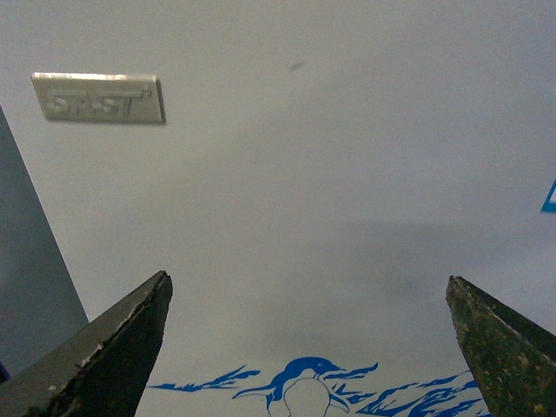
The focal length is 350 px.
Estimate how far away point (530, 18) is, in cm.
15.5
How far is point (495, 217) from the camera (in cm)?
20.2
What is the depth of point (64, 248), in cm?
24.3
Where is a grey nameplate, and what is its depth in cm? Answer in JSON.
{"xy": [98, 97], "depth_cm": 18.7}
